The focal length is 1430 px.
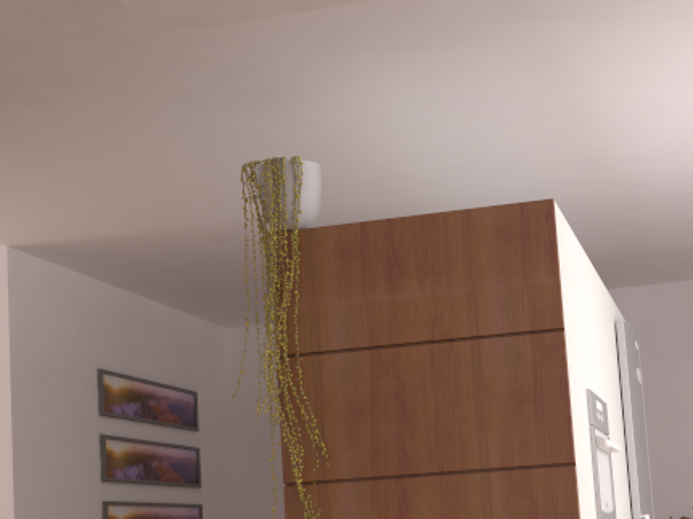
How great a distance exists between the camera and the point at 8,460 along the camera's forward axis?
6.53m

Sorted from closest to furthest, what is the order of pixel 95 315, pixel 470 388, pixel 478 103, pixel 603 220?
pixel 470 388
pixel 478 103
pixel 603 220
pixel 95 315

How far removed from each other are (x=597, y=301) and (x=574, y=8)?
5.21ft

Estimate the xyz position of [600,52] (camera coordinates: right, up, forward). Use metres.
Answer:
(0.80, 0.65, 4.56)

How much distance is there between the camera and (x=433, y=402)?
4.30m

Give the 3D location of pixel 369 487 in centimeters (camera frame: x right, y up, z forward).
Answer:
(7, -69, 431)

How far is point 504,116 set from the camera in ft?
17.0

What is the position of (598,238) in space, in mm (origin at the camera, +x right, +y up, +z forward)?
(1304, 106, 7397)

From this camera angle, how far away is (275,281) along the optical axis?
4494 mm

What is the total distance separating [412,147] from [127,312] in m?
3.00

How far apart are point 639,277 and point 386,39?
182 inches

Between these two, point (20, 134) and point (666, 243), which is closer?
point (20, 134)

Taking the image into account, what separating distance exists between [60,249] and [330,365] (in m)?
2.84

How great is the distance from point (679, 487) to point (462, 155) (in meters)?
3.80

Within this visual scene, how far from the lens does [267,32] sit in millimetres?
4212

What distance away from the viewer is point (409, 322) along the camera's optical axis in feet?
14.3

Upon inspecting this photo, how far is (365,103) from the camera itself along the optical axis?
4.93 metres

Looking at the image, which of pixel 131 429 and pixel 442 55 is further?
pixel 131 429

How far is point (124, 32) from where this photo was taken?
13.6ft

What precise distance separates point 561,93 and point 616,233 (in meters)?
2.47

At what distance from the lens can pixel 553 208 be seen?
14.1ft

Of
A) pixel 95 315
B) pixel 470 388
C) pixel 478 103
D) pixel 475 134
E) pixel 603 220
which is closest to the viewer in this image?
pixel 470 388

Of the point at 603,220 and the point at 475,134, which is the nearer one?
the point at 475,134
